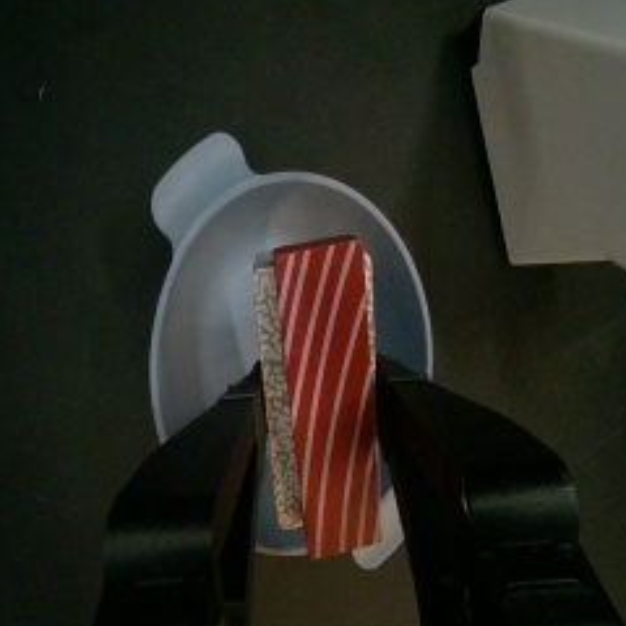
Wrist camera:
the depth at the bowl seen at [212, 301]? 20.2 cm
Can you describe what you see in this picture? My two black gripper fingers hold a toy-like piece of sushi with a striped red top over a pale bowl on a dark surface, with part of a white object at the upper right.
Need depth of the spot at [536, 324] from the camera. 26.2 cm
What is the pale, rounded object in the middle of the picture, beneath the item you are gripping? A bowl with tab handles
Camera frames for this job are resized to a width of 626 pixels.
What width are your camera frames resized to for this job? 626 pixels
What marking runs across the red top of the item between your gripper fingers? White diagonal stripes
